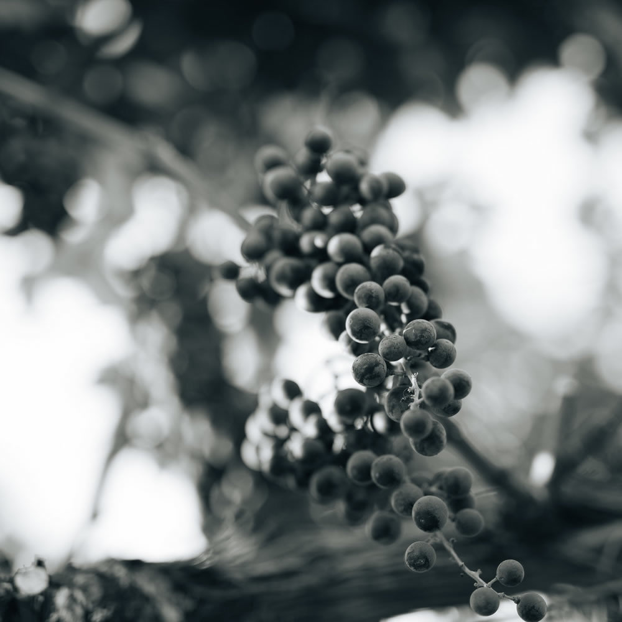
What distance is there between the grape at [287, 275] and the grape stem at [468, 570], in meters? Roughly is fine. 0.13 meters
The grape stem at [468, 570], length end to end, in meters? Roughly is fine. 0.03 meters
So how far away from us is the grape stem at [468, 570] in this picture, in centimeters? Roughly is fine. 30 centimeters
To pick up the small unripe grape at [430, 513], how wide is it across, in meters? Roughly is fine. 0.01 meters
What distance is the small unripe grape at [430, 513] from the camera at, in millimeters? 306 millimeters
